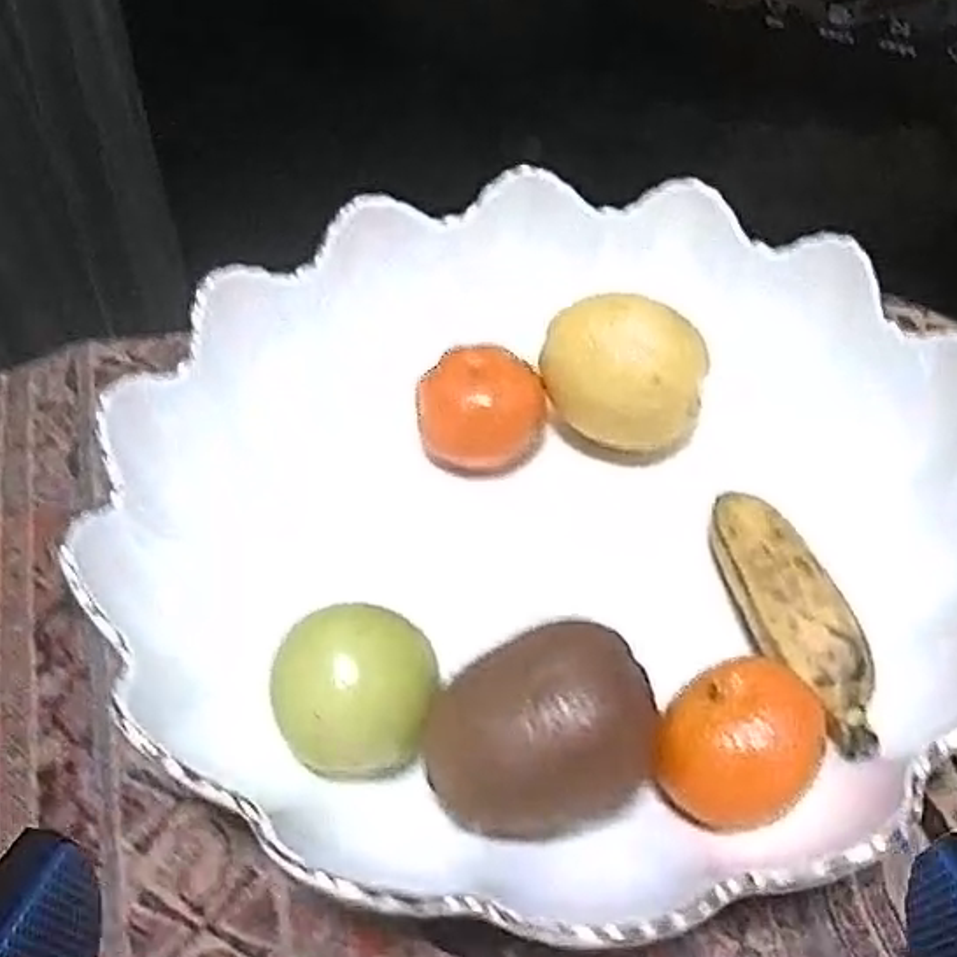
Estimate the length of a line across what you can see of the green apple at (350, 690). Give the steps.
True span: about 5.0 cm
Edges: (321, 777), (378, 607)
Span in pixels = sqrt((378 - 321)^2 + (777 - 607)^2) = 179 px
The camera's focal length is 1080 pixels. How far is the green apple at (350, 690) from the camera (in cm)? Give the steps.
Depth = focal length * true span / span in pixels = 1080 * 5.0 / 179 = 30.2 cm
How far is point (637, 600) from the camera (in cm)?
35.3
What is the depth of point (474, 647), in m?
0.345
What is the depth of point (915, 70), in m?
0.423
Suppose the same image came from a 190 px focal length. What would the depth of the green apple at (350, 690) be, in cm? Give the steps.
Depth = focal length * true span / span in pixels = 190 * 5.0 / 179 = 5.3 cm
